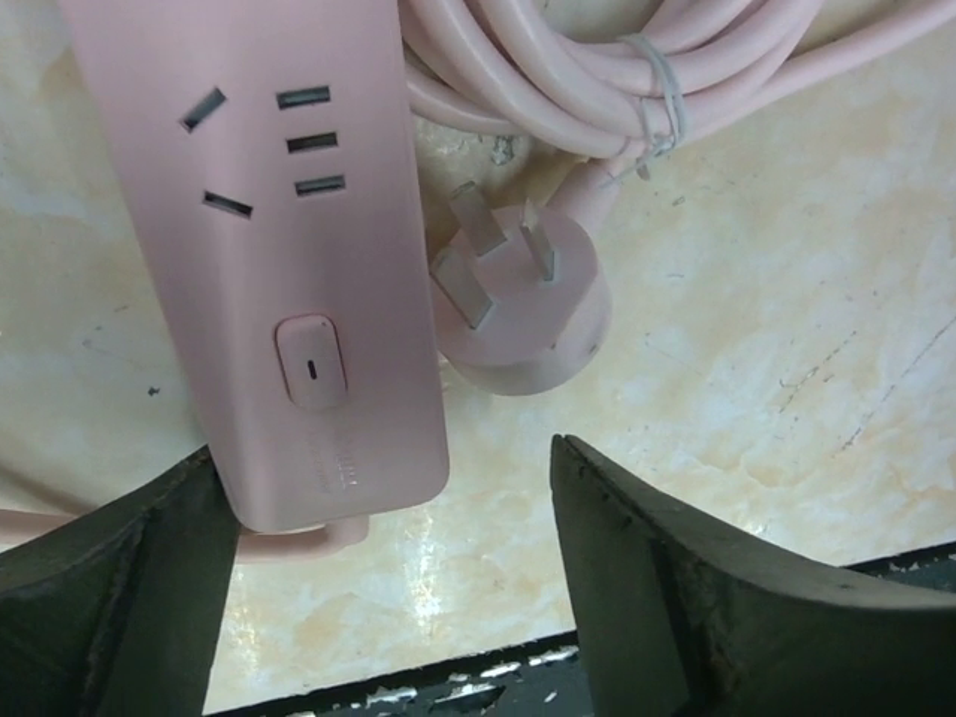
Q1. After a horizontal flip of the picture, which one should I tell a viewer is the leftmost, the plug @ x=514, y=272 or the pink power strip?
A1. the plug

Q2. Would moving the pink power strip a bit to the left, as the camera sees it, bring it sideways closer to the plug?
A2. no

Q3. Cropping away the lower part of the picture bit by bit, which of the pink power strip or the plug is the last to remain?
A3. the pink power strip

